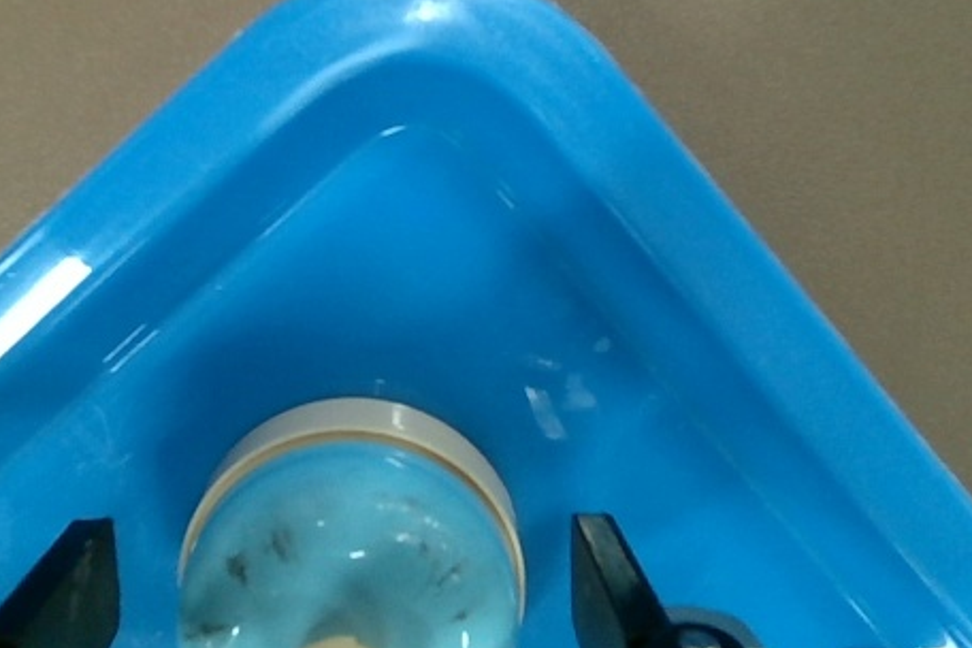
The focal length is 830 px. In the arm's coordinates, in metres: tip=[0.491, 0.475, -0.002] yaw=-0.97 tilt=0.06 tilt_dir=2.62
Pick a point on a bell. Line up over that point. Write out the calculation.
Bell: pixel (350, 563)
Spot straight below the gripper: (342, 535)
Offset right in the image ≈ 0.005 m
Offset up in the image ≈ 0.013 m (as if seen from straight overhead; perspective puts the point's pixel below the landing spot)
Image right, in the arm's axes = (cos(yaw), sin(yaw)) = (cos(-0.97), sin(-0.97)) = (0.565, -0.825)
Image up, in the arm's axes = (-sin(yaw), cos(yaw)) = (0.825, 0.565)
Move = offset right · image right + offset up · image up = 0.005 · (0.565, -0.825) + 0.013 · (0.825, 0.565) = (0.014, 0.003) m
Goal = tip + move = (0.491, 0.475) + (0.014, 0.003) = (0.505, 0.478) m
Distance to move = √(0.014² + 0.003²) = 0.014 m
Already lined up (within 0.02 m)? 0.014 < 0.02, so yes
